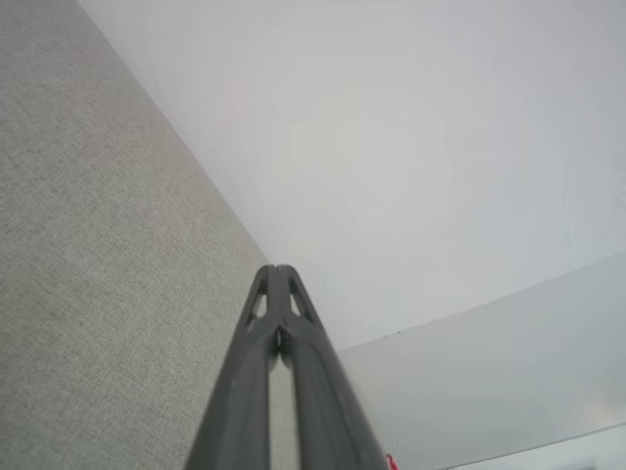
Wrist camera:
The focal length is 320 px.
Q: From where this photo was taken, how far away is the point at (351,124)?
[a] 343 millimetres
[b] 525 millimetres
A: b
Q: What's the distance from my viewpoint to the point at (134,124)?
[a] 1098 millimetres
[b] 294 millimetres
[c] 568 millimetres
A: b
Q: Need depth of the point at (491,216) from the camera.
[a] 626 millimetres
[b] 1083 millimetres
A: a
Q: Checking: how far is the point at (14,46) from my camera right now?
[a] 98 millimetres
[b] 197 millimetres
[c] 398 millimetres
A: b
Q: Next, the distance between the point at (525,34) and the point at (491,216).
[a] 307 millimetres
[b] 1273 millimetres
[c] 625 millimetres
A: a
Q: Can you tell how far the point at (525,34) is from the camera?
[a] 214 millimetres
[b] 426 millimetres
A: b
